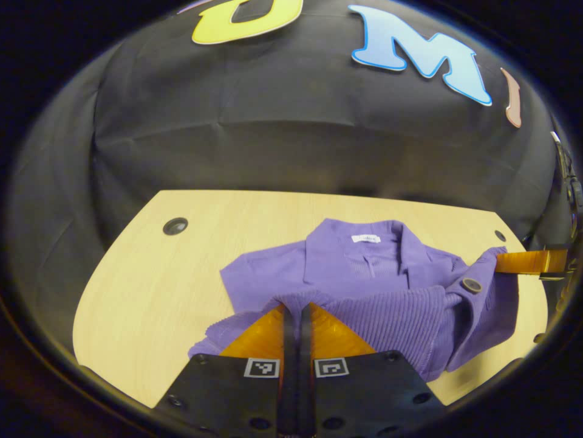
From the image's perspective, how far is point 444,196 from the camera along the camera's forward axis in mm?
450

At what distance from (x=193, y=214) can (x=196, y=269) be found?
0.186 meters

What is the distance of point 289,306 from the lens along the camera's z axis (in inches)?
5.23

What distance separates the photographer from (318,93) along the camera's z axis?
0.334 m

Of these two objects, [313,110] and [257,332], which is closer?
[257,332]

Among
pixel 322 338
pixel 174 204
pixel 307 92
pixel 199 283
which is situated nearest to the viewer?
pixel 322 338

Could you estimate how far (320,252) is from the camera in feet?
0.991

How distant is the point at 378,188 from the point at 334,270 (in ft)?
1.012

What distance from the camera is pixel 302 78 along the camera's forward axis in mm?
314

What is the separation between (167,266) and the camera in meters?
0.292

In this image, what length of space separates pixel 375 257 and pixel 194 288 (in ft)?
0.988

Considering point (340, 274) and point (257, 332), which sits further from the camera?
point (340, 274)

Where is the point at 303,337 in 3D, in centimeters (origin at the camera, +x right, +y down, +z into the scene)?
(0.7, 7.5, 9.0)

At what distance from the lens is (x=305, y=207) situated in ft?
1.458

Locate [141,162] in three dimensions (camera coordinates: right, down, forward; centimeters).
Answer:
(-50.8, -22.1, 48.4)

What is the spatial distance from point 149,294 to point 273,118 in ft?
1.526

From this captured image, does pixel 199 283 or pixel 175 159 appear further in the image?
pixel 175 159

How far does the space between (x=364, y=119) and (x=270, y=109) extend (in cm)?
20.8

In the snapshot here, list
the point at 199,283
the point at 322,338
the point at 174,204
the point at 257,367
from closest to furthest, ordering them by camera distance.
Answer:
the point at 257,367, the point at 322,338, the point at 199,283, the point at 174,204

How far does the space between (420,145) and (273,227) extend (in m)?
0.417

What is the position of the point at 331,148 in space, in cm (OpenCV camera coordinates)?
(9.1, -18.4, 41.0)

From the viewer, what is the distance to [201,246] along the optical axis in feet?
1.115

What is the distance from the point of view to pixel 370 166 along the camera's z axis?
427 mm
